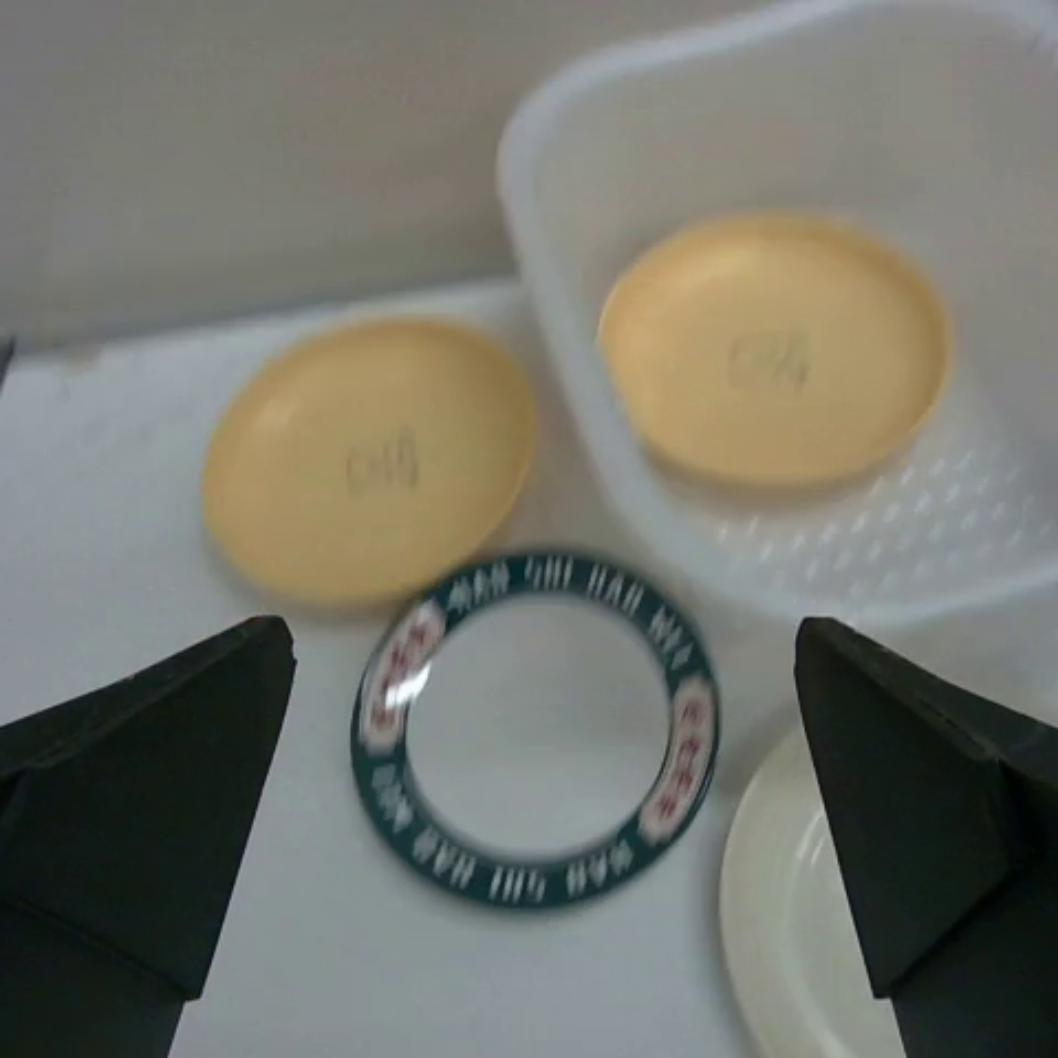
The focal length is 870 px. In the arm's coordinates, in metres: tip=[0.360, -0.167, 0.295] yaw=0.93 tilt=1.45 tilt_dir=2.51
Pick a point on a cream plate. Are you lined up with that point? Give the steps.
Cream plate: at (785, 920)
Going straight down, the gripper lands at: (646, 903)
Gap right in the image ≈ 0.059 m
Gap up in the image ≈ -0.009 m
Image right, in the arm's axes = (cos(yaw), sin(yaw)) = (cos(0.93), sin(0.93)) = (0.598, 0.802)
Image up, in the arm's axes = (-sin(yaw), cos(yaw)) = (-0.802, 0.598)
Move = gap right × image right + gap up × image up = 0.059 × (0.598, 0.802) + (-0.009) × (-0.802, 0.598) = (0.042, 0.042) m
Goal = tip + move = (0.360, -0.167) + (0.042, 0.042) = (0.402, -0.125) m
Distance to move = √(0.042² + 0.042²) = 0.059 m
Lined up (within 0.02 m)? 0.059 ≥ 0.02, so no
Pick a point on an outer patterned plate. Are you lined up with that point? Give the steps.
Outer patterned plate: at (521, 882)
Going straight down, the gripper lands at: (646, 903)
Gap right in the image ≈ -0.055 m
Gap up in the image ≈ 0.009 m
Image right, in the arm's axes = (cos(yaw), sin(yaw)) = (cos(0.93), sin(0.93)) = (0.598, 0.802)
Image up, in the arm's axes = (-sin(yaw), cos(yaw)) = (-0.802, 0.598)
Move = gap right × image right + gap up × image up = -0.055 × (0.598, 0.802) + 0.009 × (-0.802, 0.598) = (-0.040, -0.039) m
Goal = tip + move = (0.360, -0.167) + (-0.040, -0.039) = (0.320, -0.206) m
Distance to move = √((-0.040)² + (-0.039)²) = 0.056 m
Lined up (within 0.02 m)? 0.056 ≥ 0.02, so no
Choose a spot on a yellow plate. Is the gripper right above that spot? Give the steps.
Yellow plate: at (369, 461)
Going straight down, the gripper lands at: (646, 903)
Gap right in the image ≈ -0.155 m
Gap up in the image ≈ 0.248 m
Image right, in the arm's axes = (cos(yaw), sin(yaw)) = (cos(0.93), sin(0.93)) = (0.598, 0.802)
Image up, in the arm's axes = (-sin(yaw), cos(yaw)) = (-0.802, 0.598)
Move = gap right × image right + gap up × image up = -0.155 × (0.598, 0.802) + 0.248 × (-0.802, 0.598) = (-0.292, 0.024) m
Goal = tip + move = (0.360, -0.167) + (-0.292, 0.024) = (0.068, -0.143) m
Distance to move = √((-0.292)² + 0.024²) = 0.293 m
Lined up (within 0.02 m)? 0.293 ≥ 0.02, so no
